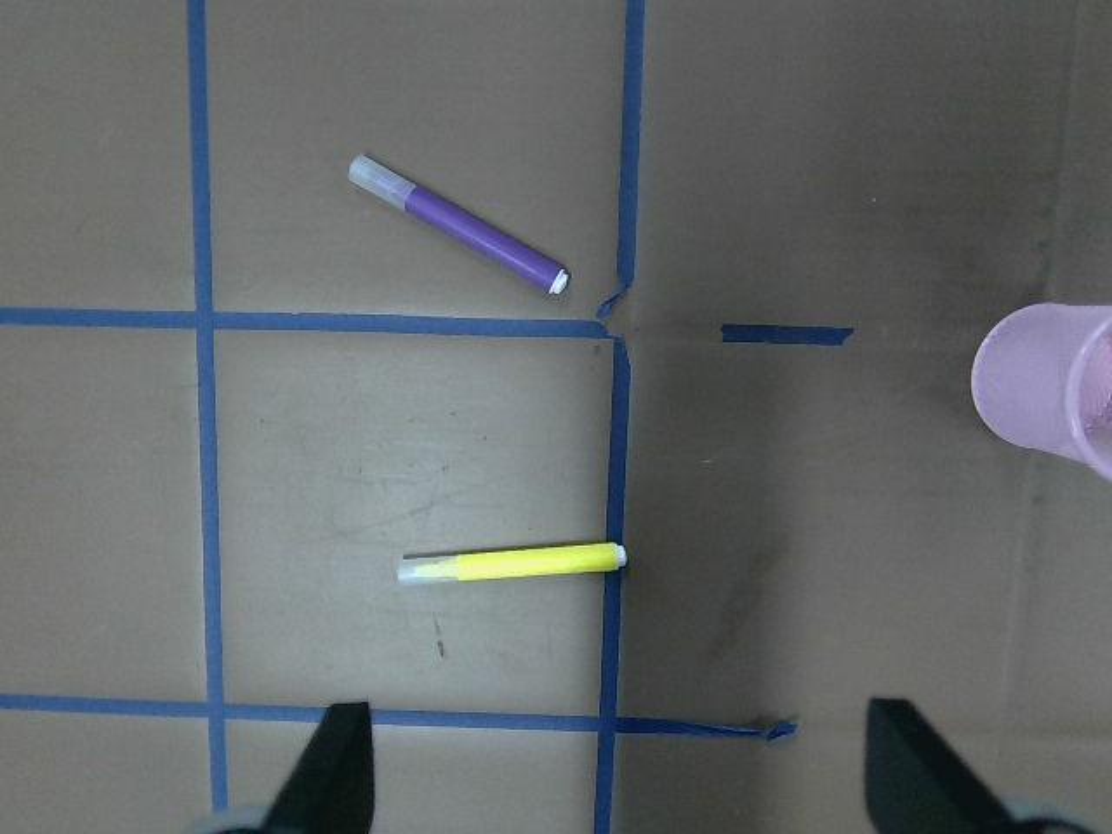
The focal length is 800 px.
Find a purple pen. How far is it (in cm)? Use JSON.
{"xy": [369, 174], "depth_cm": 44.4}
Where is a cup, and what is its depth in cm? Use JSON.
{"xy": [1045, 360], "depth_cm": 38.4}
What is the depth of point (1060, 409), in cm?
36.6
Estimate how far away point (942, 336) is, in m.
0.454
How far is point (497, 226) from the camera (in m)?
0.452
